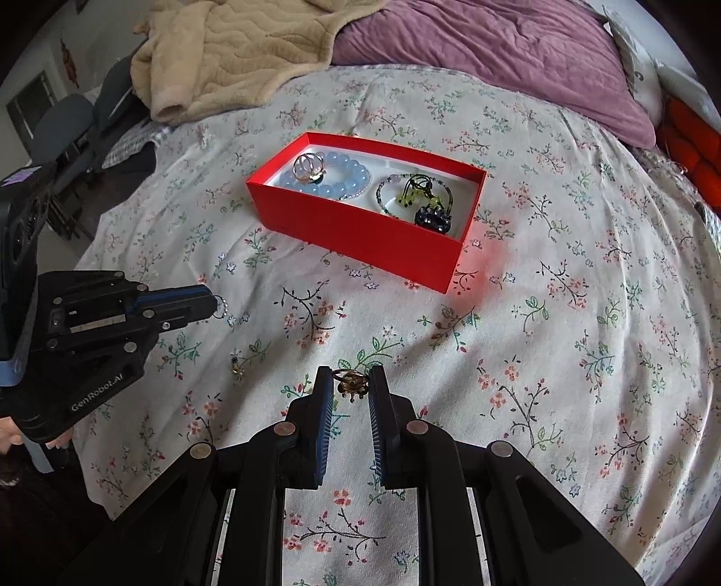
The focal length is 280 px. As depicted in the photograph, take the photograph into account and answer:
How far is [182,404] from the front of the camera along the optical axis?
17.2 cm

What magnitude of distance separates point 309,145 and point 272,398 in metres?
0.240

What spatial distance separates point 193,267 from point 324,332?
0.153 m

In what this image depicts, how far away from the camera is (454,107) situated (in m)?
0.297

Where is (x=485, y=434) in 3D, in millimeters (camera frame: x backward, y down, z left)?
(-142, 80, -82)

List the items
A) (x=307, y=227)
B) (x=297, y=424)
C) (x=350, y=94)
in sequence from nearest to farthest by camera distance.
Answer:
1. (x=297, y=424)
2. (x=307, y=227)
3. (x=350, y=94)

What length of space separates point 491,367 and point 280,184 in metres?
0.223

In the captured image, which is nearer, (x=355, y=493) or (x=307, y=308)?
(x=355, y=493)

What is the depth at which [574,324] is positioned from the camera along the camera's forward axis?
16.5 cm

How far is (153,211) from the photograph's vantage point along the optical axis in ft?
1.083

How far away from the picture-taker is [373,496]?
13.4 centimetres

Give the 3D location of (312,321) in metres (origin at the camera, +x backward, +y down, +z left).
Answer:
(-0.194, 0.012, 0.028)

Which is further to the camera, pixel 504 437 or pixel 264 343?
pixel 264 343

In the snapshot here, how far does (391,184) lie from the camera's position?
0.706 ft

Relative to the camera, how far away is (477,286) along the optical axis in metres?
0.195

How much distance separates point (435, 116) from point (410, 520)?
1.404 ft

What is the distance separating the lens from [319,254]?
231 millimetres

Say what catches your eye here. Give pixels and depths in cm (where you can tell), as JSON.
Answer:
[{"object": "blue bead bracelet", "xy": [336, 174]}, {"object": "red box", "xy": [361, 230], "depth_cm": 19.2}, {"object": "thin beaded bracelet", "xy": [383, 192]}, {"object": "gold ring", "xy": [309, 168]}, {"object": "bronze ring", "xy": [349, 382]}]
